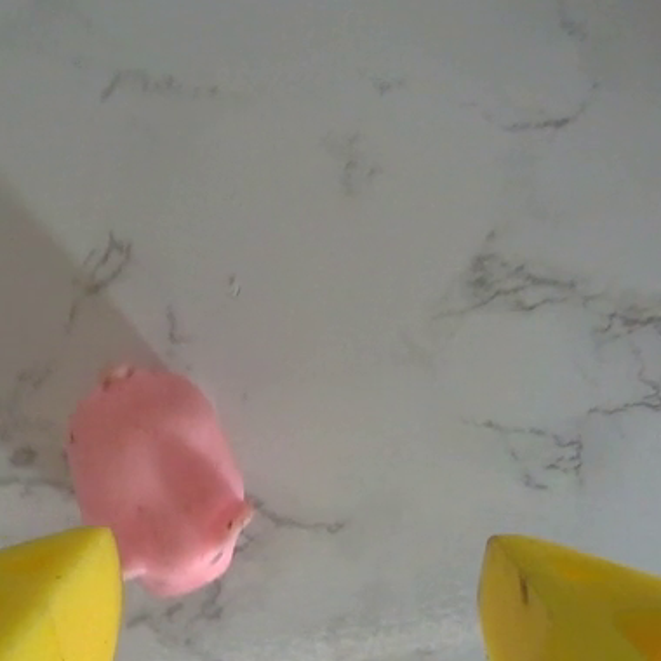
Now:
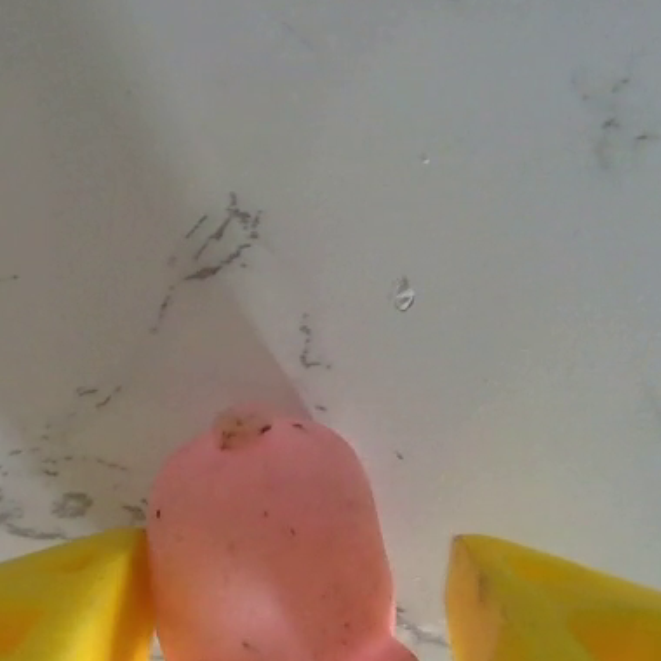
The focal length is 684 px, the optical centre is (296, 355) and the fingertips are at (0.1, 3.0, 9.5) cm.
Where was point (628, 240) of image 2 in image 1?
[374, 237]
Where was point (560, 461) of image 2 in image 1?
[352, 388]
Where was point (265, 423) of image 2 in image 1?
[130, 370]
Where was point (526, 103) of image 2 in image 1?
[294, 157]
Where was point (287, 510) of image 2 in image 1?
[154, 421]
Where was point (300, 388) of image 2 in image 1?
[170, 358]
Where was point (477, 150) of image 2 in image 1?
[268, 189]
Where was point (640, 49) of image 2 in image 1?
[361, 117]
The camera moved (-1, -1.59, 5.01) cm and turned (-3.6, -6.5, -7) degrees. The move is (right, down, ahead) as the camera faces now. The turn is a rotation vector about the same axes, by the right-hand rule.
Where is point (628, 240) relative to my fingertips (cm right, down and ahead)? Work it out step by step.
In image 1: (374, 237)
Lens distortion: small
Without the rotation = (374, 237) rotated by (3.6, 6.5, 7) degrees = (472, 205)
Disparity in x = 472 - 628 = -156 px
Pixels from centre = 472 - 296 = 176 px
Depth = (focal length * move right - pixels from centre * move ahead) / disparity = (684 * (-1) - 176 * 5.01) / (-156) = (-684 - 881.76) / (-156) = -1565.76 / (-156) = 10.0 cm
Right of the camera = (x - centre x) * depth / focal length = (628 - 296) * 10.0 / 684 = 4.9 cm
Down from the camera = (y - centre y) * depth / focal length = (240 - 355) * 10.0 / 684 = -1.7 cm
From the fingertips = (right, down, depth) - fingertips = (4.9, -1.7, 10.0) - (0.1, 3.0, 9.5) = (4.8, -4.7, 0.5) cm
Is that point where the fingertips would close? no
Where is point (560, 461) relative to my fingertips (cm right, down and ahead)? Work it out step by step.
In image 1: (352, 388)
Lens distortion: small
Without the rotation = (352, 388) rotated by (3.6, 6.5, 7) degrees = (429, 357)
Disparity in x = 429 - 560 = -131 px
Pixels from centre = 429 - 296 = 133 px
Depth = (focal length * move right - pixels from centre * move ahead) / disparity = (684 * (-1) - 133 * 5.01) / (-131) = (-684 - 666.33) / (-131) = -1350.33 / (-131) = 10.3 cm
Right of the camera = (x - centre x) * depth / focal length = (560 - 296) * 10.3 / 684 = 4.0 cm
Down from the camera = (y - centre y) * depth / focal length = (461 - 355) * 10.3 / 684 = 1.6 cm
From the fingertips = (right, down, depth) - fingertips = (4.0, 1.6, 10.3) - (0.1, 3.0, 9.5) = (3.9, -1.4, 0.8) cm
Is that point where the fingertips would close? maybe
